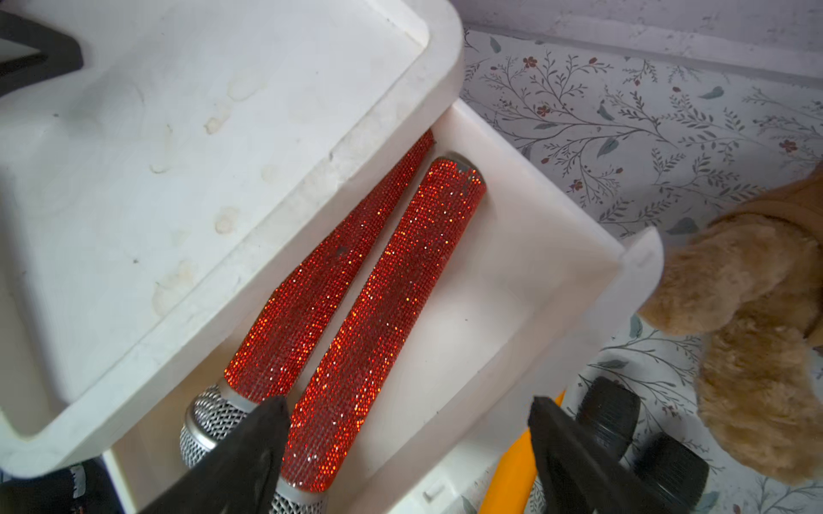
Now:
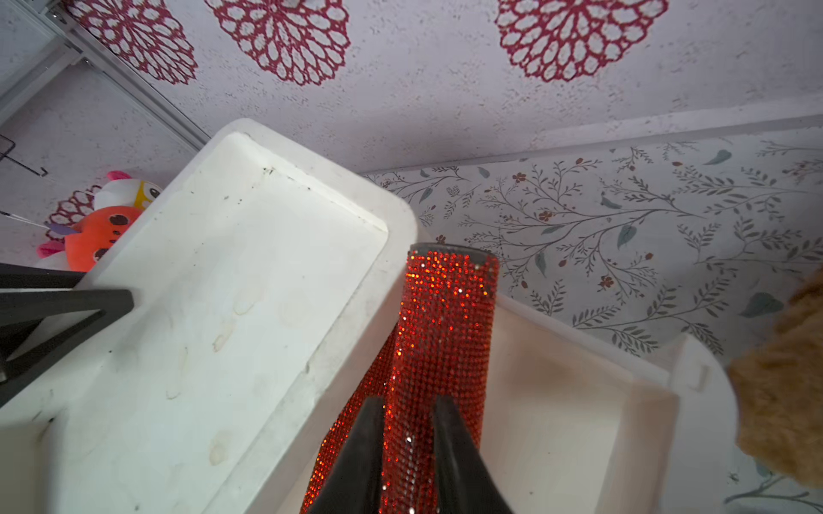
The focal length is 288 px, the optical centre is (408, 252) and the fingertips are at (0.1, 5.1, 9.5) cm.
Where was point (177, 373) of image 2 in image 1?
[161, 149]
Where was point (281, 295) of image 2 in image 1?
[289, 88]
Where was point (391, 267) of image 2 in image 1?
[429, 77]
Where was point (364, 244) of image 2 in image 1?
[394, 50]
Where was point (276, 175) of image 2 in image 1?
out of view
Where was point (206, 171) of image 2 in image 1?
out of view
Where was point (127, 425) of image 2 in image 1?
[103, 191]
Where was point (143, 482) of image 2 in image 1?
[138, 242]
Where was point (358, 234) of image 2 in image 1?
[386, 38]
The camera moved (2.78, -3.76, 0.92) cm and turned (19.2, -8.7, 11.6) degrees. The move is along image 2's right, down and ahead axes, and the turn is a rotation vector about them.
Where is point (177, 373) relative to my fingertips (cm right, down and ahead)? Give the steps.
In image 1: (161, 149)
Lens distortion: small, but non-square pixels can throw off triangulation
Estimated depth: about 17.5 cm
Right of the camera: about -14.0 cm
Down from the camera: about 6.9 cm
Offset = (right, down, depth) - fingertips = (-14.0, 6.9, 17.5) - (0.1, 5.1, 9.5) = (-14.1, 1.8, 8.0) cm
Would the fingertips close on that exact spot? no
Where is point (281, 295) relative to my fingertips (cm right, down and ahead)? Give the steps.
In image 1: (289, 88)
Lens distortion: small, but non-square pixels can throw off triangulation
Estimated depth: about 17.1 cm
Right of the camera: about -7.5 cm
Down from the camera: about 2.4 cm
Offset = (right, down, depth) - fingertips = (-7.5, 2.4, 17.1) - (0.1, 5.1, 9.5) = (-7.6, -2.7, 7.6) cm
Would the fingertips close on that exact spot? no
